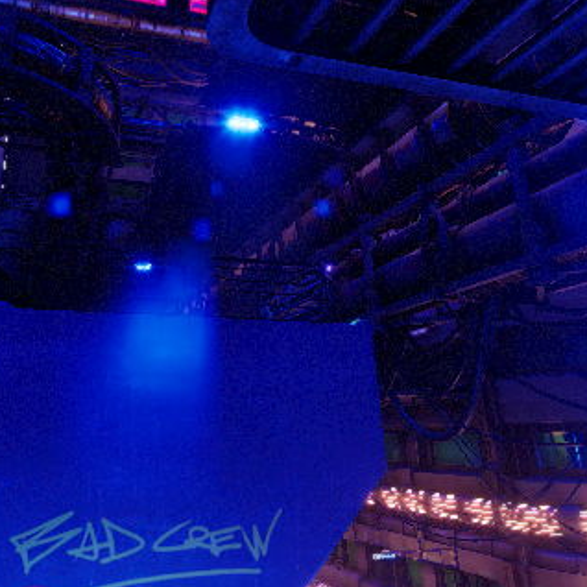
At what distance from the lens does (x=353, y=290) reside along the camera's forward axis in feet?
53.0

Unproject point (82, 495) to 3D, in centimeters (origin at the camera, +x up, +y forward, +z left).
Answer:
(-312, 947, 338)

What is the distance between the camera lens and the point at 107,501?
9.62 meters

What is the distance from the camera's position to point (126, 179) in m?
46.6

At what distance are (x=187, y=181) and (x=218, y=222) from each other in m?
3.93

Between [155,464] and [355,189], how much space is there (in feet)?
29.3

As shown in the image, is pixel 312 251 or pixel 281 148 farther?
pixel 312 251

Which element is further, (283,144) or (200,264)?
(200,264)

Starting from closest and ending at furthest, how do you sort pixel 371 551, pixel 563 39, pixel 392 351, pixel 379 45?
pixel 379 45 < pixel 563 39 < pixel 392 351 < pixel 371 551

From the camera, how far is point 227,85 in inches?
515

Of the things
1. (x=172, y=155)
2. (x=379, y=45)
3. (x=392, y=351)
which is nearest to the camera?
(x=379, y=45)

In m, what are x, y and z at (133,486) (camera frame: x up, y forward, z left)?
(-3.05, 9.83, 2.65)

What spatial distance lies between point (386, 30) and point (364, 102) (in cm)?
266

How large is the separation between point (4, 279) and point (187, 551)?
31.4 feet

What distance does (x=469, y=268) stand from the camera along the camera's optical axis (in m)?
12.3

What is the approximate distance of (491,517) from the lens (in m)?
21.0

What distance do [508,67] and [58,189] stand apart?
25680 millimetres

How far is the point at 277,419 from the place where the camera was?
36.5 ft

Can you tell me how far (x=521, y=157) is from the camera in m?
10.6

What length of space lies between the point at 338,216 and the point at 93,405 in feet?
30.5

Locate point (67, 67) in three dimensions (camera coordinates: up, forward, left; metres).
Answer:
(7.13, 16.99, 7.14)

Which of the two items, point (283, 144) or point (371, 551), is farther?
point (371, 551)

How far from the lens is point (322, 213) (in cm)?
1756
